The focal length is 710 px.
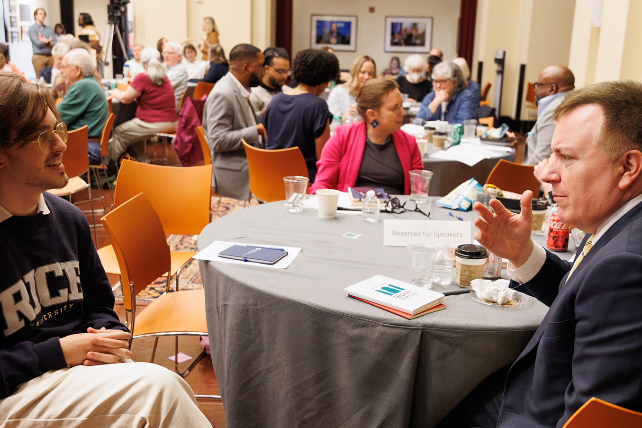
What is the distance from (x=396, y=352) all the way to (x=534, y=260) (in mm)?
534

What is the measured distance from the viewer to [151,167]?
338cm

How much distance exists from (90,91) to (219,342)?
4.50 meters

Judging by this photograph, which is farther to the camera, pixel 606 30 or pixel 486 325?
pixel 606 30

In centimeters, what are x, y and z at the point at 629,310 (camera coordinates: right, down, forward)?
(58, 18, 134)

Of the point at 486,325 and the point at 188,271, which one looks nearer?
the point at 486,325

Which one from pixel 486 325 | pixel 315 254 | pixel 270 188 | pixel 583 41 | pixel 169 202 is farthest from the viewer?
pixel 583 41

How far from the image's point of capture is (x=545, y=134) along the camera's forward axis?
4.91 meters

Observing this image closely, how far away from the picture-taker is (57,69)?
724 cm

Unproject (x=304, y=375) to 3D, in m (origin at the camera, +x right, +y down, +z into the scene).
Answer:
(-0.05, 0.45, 1.94)

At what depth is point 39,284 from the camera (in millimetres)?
1807

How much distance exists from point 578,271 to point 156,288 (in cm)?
329

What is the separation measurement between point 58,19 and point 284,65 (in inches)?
486

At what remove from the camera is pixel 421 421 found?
186cm

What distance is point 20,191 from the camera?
1.75 meters

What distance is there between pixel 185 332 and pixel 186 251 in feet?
5.95

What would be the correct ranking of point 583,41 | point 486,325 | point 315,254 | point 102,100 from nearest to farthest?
point 486,325
point 315,254
point 102,100
point 583,41

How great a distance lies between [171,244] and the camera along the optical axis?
5.06m

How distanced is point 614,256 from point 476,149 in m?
3.73

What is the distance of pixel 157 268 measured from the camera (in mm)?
2744

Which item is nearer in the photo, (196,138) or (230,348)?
(230,348)

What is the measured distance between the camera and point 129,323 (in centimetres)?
261

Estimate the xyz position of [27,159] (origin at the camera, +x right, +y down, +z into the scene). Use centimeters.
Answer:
(-71, -13, 172)
